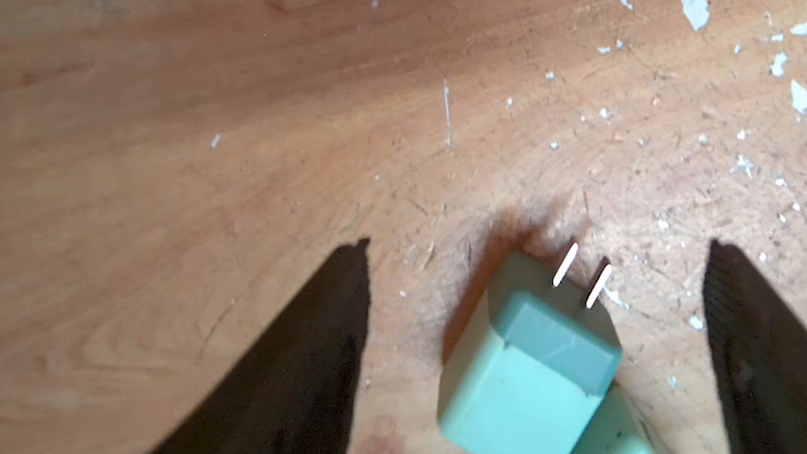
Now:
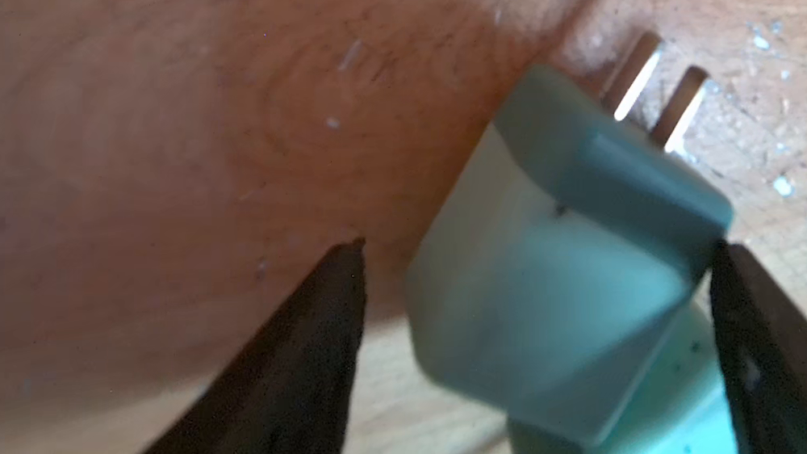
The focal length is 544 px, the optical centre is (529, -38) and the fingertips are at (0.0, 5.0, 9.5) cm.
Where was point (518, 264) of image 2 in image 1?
[494, 377]
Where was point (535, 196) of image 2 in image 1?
[501, 338]
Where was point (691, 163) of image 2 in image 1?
[623, 310]
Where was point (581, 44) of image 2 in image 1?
[542, 235]
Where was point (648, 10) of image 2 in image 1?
[583, 211]
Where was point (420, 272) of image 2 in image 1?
[450, 383]
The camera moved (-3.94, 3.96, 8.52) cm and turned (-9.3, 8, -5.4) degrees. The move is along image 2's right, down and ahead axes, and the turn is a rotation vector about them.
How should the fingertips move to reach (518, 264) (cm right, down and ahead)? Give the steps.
Same point in image 1: (494, 377)
Lens distortion: small
Without the rotation = (494, 377) rotated by (9.3, -8, 5.4) degrees = (392, 251)
Shift in x = 392 - 518 = -126 px
Pixels from centre = 392 - 529 = -137 px
Depth = (focal length * move right - pixels from centre * move ahead) / shift = (544 * (-3.94) - (-137) * 8.52) / (-126) = (-2143.36 - (-1167.24)) / (-126) = -976.12 / (-126) = 7.7 cm
Right of the camera: about -0.2 cm
Down from the camera: about 4.0 cm
Offset = (right, down, depth) - fingertips = (-0.2, 4.0, 7.7) - (0.0, 5.0, 9.5) = (-0.2, -1.0, -1.8) cm
Is that point where the fingertips would close? maybe
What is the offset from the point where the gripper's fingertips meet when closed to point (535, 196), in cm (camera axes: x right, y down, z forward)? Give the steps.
Same point in image 1: (501, 338)
Lens distortion: small
Without the rotation = (501, 338) rotated by (9.3, -8, 5.4) degrees = (401, 218)
Shift in x = 401 - 535 = -134 px
Pixels from centre = 401 - 529 = -128 px
Depth = (focal length * move right - pixels from centre * move ahead) / shift = (544 * (-3.94) - (-128) * 8.52) / (-134) = (-2143.36 - (-1090.56)) / (-134) = -1052.8 / (-134) = 7.9 cm
Right of the camera: about 0.1 cm
Down from the camera: about 3.2 cm
Offset = (right, down, depth) - fingertips = (0.1, 3.2, 7.9) - (0.0, 5.0, 9.5) = (0.1, -1.8, -1.6) cm
Is that point where the fingertips would close? no
